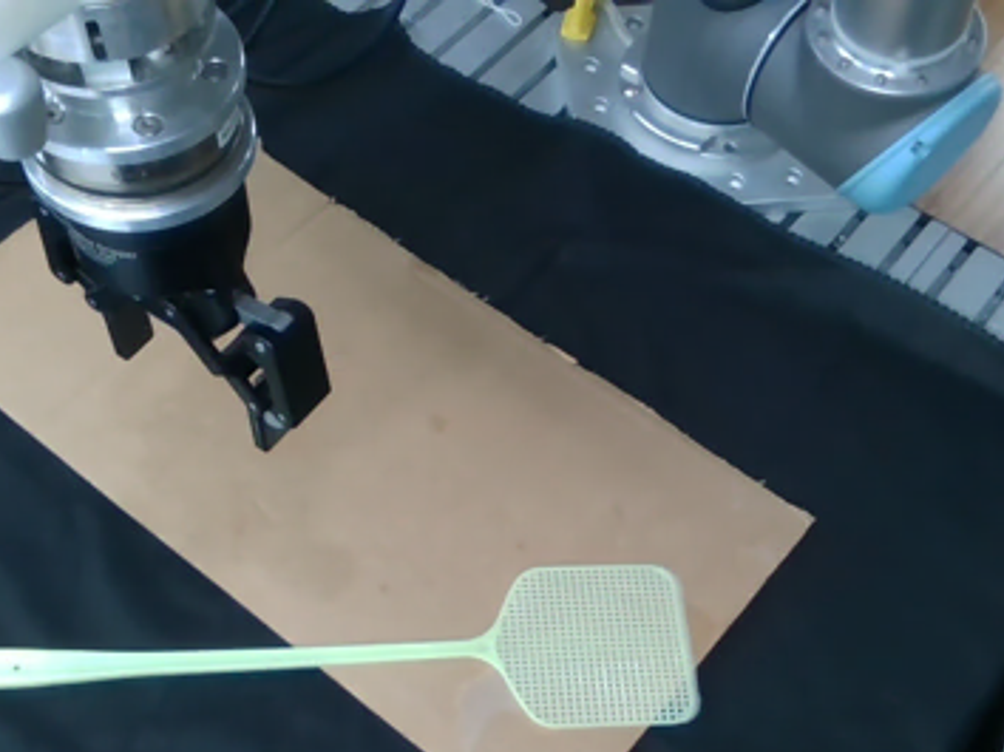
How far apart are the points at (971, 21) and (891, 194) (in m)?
0.123
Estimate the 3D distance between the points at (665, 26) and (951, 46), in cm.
22.4
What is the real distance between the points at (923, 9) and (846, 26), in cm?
5.4
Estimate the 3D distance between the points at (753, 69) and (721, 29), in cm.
3.7
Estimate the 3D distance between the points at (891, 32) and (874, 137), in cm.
8.1
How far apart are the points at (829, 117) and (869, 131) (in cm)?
2.8
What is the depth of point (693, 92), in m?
0.973
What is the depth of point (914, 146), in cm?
84.8
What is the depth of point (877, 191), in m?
0.880
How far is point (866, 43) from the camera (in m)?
0.813
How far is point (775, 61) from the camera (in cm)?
89.5
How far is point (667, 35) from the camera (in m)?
0.955
